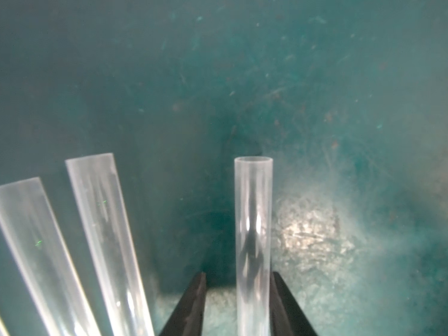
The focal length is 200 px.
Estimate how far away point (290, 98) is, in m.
0.080
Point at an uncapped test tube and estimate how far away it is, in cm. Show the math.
Position in the image: (253, 217)
Edge pixels: (235, 257), (270, 257)
Apparent size = 270 - 235 = 35 px
Physical size ≈ 1.6 cm
Depth = focal length · physical size / apparent size = 200 · 1.6 / 35 = 9.1 cm
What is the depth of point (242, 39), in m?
0.076
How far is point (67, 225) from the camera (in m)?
0.086
